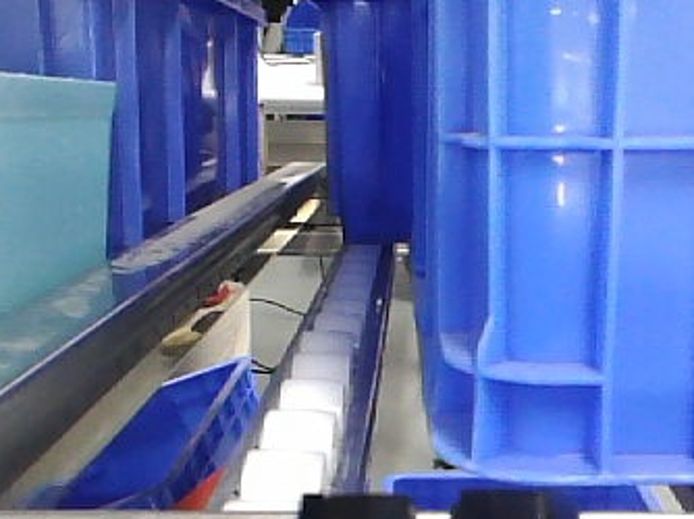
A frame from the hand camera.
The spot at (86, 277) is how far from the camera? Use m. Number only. 0.484
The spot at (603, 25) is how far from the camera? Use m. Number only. 0.243
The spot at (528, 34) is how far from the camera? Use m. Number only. 0.246
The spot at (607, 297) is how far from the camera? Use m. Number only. 0.255
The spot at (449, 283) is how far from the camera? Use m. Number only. 0.286
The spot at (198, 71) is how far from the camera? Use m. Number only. 0.733
